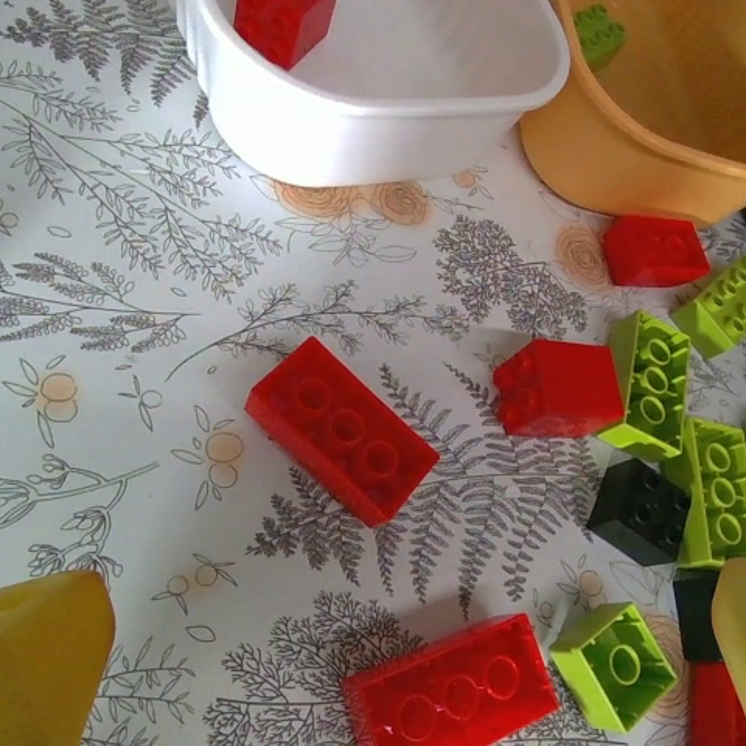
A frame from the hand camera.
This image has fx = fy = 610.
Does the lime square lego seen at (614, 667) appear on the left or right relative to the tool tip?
right
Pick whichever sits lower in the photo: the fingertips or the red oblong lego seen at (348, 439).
the fingertips
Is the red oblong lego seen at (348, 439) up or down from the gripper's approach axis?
down
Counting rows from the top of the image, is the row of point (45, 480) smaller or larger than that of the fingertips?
smaller
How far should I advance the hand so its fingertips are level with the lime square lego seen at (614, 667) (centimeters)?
about 8.2 cm
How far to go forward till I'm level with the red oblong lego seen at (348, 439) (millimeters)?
about 109 mm
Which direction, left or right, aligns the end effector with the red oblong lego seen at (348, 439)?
left
